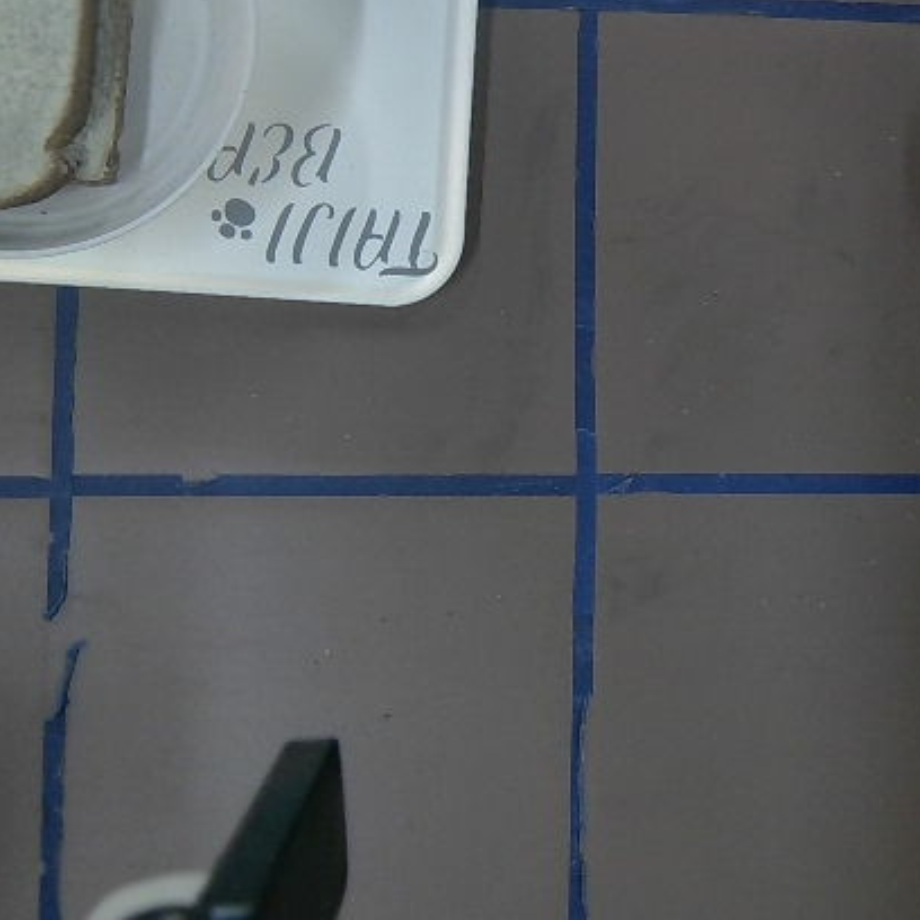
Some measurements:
How far does the hand need to go straight ahead to be even with the plate at (195, 1)? Answer in mm. Roughly is fine. 342 mm.
Operator question: how far should I jog the arm left/right and up/down to center on the plate at (195, 1)? Answer in mm. Roughly is fine. Left 188 mm and up 194 mm.
